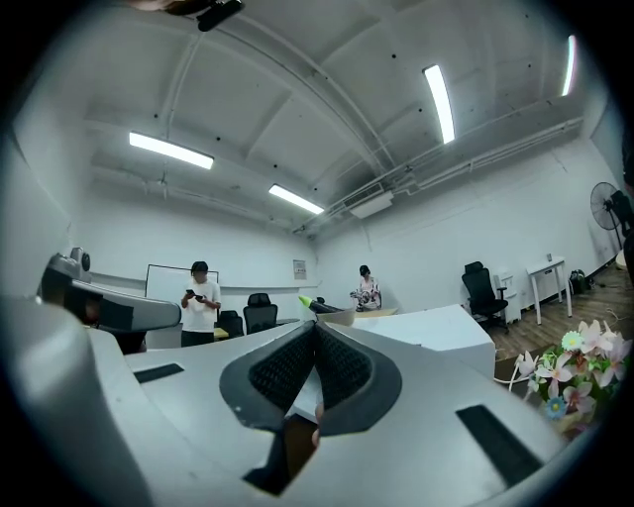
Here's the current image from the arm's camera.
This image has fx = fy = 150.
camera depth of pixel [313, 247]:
5.2 m
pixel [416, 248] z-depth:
3.0 m
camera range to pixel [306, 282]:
4.5 m
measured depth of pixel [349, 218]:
4.3 m
